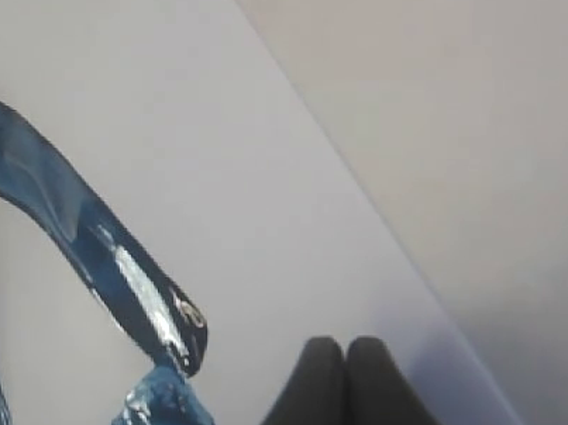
How far is the point at (95, 238) from where the picture was taken?
Answer:
Around 19.7 centimetres
Guess how far the point at (474, 159) is from the lens.
Answer:
Around 11.6 centimetres
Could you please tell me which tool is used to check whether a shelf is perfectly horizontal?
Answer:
A spirit level
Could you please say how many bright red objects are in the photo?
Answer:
None
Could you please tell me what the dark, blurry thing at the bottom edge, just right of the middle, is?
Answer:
The tips of the gripper
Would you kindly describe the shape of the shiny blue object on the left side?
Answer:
It is a long, gently bent strip with a rounded end.
